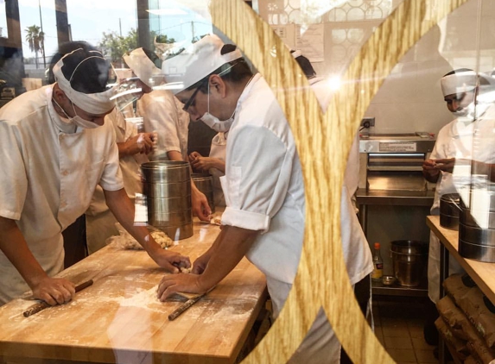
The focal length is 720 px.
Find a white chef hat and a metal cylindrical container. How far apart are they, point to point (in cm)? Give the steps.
White chef hat: at (197, 61), depth ≈ 227.4 cm
Metal cylindrical container: at (168, 197), depth ≈ 243.8 cm
Gap in the image plane ≈ 44.6 cm
Depth gap = 243.8 - 227.4 = 16.4 cm
Distance = √(gap in the image plane² + depth gap²) = √(44.6² + 16.4²) = 47.5 cm
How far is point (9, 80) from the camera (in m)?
2.448
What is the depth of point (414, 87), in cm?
211.9
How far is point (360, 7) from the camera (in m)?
2.089
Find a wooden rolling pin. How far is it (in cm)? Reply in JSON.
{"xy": [47, 305], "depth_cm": 251.0}
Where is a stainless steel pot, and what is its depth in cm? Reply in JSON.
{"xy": [166, 172], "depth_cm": 242.2}
